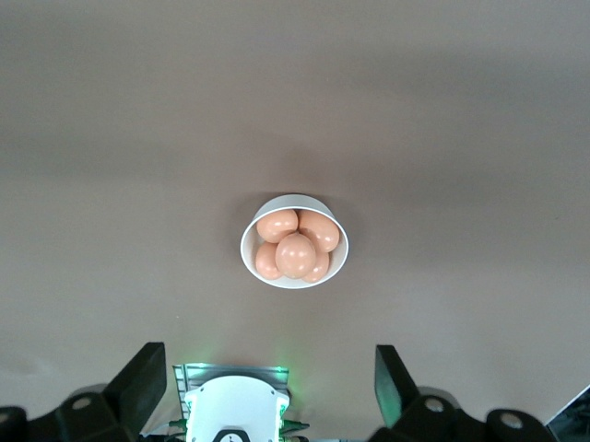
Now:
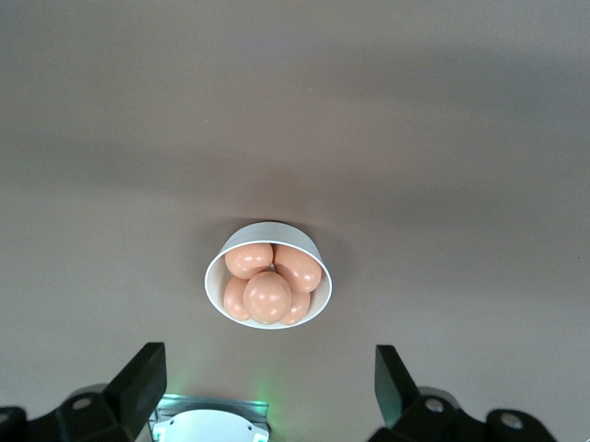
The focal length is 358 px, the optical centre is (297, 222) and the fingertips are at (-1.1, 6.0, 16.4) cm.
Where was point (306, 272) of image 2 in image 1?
[327, 234]
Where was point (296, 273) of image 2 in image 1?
[318, 235]
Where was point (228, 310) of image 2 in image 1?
[260, 272]
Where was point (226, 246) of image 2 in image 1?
[257, 215]
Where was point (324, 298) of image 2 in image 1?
[340, 260]
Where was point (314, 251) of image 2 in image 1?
[333, 217]
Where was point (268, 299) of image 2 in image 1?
[297, 255]
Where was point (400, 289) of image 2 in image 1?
[406, 252]
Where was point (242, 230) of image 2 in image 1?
[270, 202]
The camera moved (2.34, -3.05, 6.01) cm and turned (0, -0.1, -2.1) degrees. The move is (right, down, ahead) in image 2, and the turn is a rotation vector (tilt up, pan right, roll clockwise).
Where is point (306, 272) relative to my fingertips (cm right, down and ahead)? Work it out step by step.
In image 1: (327, 234)
Lens distortion: small
With the camera's turn undone = (327, 234) rotated by (0, 0.1, 2.1) degrees = (327, 235)
Shift in y = 235 − 272 = -37 px
Pixels from centre = 235 − 222 = 13 px
Depth = (focal length × move down − pixels from centre × move ahead) ÷ shift = (358 × (-3.05) − 13 × 6.01) ÷ (-37) = (-1091.9 − 78.13) ÷ (-37) = -1170.03 ÷ (-37) = 31.6 cm
Right of the camera = (x − centre x) × depth ÷ focal length = (306 − 297) × 31.6 ÷ 358 = 0.8 cm
Down from the camera = (y − centre y) × depth ÷ focal length = (272 − 222) × 31.6 ÷ 358 = 4.4 cm
Offset = (right, down, depth) − fingertips = (0.8, 4.4, 31.6) − (-1.1, 6.0, 16.4) = (1.9, -1.6, 15.2) cm
Between the fingers? no
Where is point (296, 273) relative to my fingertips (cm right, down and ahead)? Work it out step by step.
In image 1: (318, 235)
Lens distortion: small
With the camera's turn undone = (318, 235) rotated by (0, 0.1, 2.1) degrees = (318, 236)
Shift in y = 236 − 273 = -37 px
Pixels from centre = 236 − 222 = 14 px
Depth = (focal length × move down − pixels from centre × move ahead) ÷ shift = (358 × (-3.05) − 14 × 6.01) ÷ (-37) = (-1091.9 − 84.14) ÷ (-37) = -1176.04 ÷ (-37) = 31.8 cm
Right of the camera = (x − centre x) × depth ÷ focal length = (296 − 297) × 31.8 ÷ 358 = -0.1 cm
Down from the camera = (y − centre y) × depth ÷ focal length = (273 − 222) × 31.8 ÷ 358 = 4.5 cm
Offset = (right, down, depth) − fingertips = (-0.1, 4.5, 31.8) − (-1.1, 6.0, 16.4) = (1.0, -1.5, 15.4) cm
Between the fingers? no
